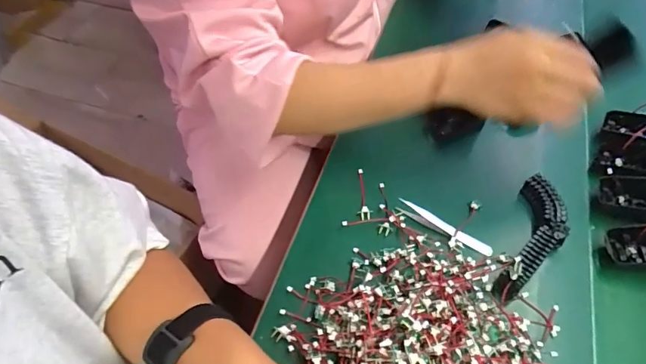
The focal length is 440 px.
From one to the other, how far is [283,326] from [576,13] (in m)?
0.758

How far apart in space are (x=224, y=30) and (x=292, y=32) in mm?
149

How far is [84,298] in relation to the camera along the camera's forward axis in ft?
1.009

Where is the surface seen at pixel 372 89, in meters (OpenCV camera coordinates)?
(0.049, -0.091, 0.432)

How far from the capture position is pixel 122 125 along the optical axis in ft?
5.526

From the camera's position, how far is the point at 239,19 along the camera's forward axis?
0.490 metres

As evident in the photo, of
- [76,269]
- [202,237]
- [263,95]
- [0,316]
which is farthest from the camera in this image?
[202,237]

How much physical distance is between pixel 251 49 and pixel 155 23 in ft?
0.400

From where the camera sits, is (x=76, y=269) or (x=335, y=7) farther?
(x=335, y=7)

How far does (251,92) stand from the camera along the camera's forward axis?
47.2 cm

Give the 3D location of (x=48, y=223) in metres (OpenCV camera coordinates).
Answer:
(-0.162, 0.025, 0.259)

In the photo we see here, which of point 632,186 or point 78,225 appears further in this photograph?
point 632,186

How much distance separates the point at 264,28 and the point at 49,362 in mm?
383

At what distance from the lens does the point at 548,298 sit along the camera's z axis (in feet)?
1.368

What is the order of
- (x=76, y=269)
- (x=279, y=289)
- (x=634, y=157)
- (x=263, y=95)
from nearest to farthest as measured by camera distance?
1. (x=76, y=269)
2. (x=279, y=289)
3. (x=263, y=95)
4. (x=634, y=157)

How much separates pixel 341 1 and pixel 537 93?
30.1 cm

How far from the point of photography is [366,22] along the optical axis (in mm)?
651

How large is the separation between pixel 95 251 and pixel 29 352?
0.081 meters

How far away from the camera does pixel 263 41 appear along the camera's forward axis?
0.489m

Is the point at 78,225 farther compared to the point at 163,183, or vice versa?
the point at 163,183

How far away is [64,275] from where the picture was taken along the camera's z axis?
276 millimetres

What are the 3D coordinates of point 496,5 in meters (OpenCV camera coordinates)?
(0.320, -0.325, 0.814)

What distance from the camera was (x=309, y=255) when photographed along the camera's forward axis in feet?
1.466
